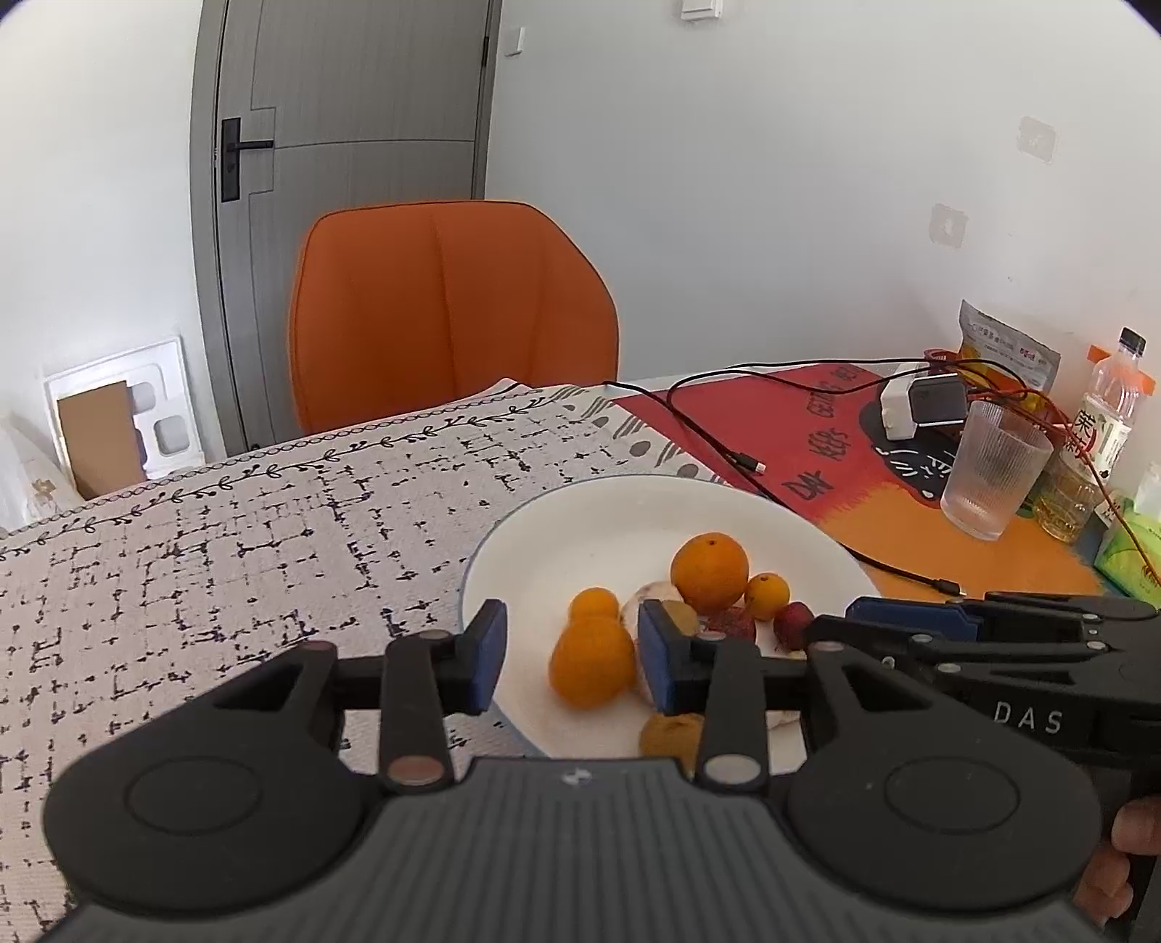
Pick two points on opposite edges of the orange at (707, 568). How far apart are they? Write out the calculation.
Real span ~ 4.0 cm
Edge pixels: (684, 544), (738, 599)
Apparent span = sqrt((738 - 684)**2 + (599 - 544)**2) = 77 px
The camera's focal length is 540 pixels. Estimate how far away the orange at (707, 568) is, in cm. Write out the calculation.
Depth = focal length * real span / apparent span = 540 * 4.0 / 77 = 28.1 cm
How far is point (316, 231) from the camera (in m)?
0.544
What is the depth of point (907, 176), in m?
0.577
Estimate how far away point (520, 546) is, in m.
0.266
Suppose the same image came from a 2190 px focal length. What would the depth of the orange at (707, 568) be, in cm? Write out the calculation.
Depth = focal length * real span / apparent span = 2190 * 4.0 / 77 = 113.8 cm
